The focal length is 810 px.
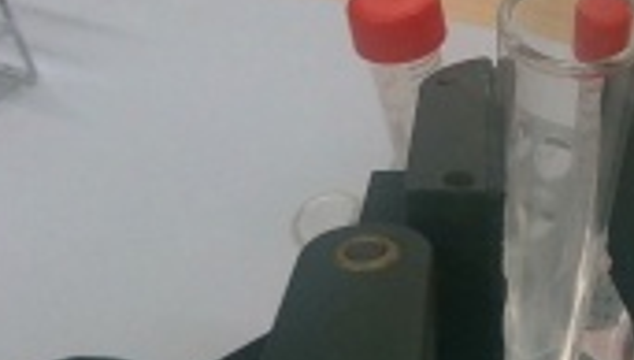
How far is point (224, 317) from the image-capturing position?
0.291 metres

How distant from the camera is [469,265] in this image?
7.8cm

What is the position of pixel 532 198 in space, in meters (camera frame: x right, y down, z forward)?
(0.024, 0.002, 0.089)

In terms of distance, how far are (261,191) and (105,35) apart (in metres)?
0.160

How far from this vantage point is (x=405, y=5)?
0.564 feet

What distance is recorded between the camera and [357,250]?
76mm

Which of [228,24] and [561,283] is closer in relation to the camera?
[561,283]

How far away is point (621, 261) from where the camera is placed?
91 millimetres

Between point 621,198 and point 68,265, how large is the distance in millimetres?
264

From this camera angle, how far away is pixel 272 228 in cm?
32.0

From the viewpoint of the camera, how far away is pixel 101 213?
34.0 cm

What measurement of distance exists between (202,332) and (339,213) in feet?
0.222

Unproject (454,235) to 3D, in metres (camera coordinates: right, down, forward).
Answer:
(0.013, 0.005, 0.078)

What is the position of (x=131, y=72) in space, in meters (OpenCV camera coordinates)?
(-0.086, -0.052, 0.414)

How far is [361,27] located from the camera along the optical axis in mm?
176

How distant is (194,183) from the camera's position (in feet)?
1.136

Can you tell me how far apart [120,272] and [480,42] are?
0.198 meters

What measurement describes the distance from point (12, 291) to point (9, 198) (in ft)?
0.176

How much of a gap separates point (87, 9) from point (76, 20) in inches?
0.46
